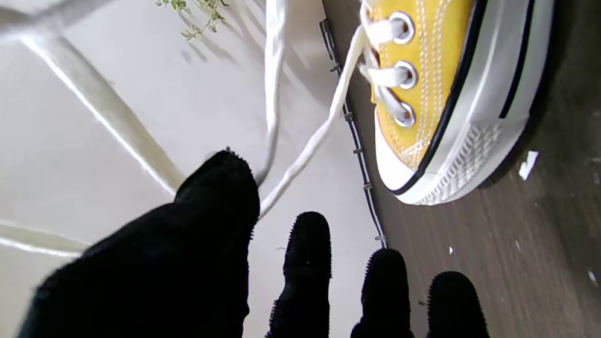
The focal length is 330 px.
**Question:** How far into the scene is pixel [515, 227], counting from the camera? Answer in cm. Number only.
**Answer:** 14.6

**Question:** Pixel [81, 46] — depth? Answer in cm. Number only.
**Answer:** 40.6

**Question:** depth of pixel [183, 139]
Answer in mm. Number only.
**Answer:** 422

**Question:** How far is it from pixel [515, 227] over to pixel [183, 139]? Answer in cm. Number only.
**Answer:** 37.4

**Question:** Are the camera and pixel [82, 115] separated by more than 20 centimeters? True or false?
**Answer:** True.

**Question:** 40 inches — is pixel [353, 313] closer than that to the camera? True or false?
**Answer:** True.

